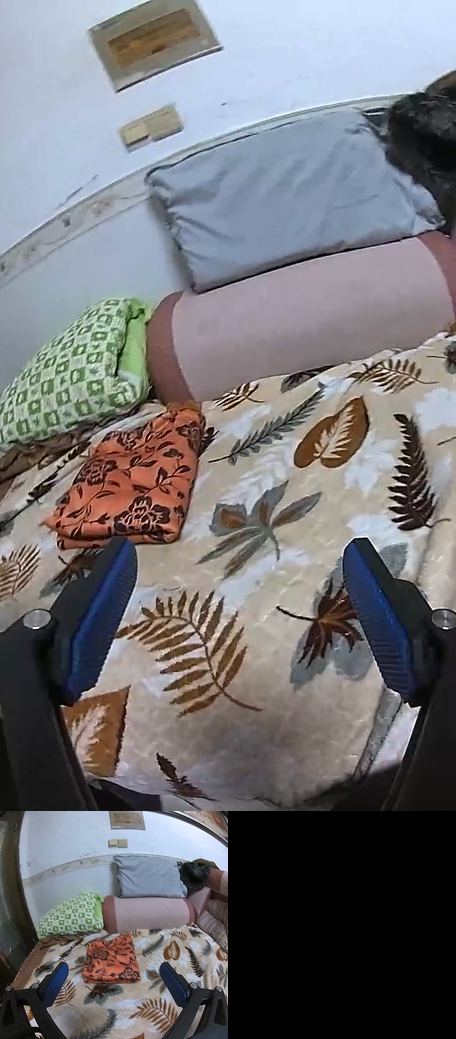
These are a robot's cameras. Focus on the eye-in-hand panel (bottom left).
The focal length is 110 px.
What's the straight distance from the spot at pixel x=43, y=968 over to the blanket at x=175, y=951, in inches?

28.8

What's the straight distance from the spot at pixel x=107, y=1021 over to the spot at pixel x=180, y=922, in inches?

33.1

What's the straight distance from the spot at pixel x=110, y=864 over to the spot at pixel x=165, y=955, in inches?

33.1

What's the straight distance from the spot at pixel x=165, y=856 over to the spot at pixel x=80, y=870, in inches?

32.6

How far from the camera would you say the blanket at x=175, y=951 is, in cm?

51.8

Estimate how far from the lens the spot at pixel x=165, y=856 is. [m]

0.812

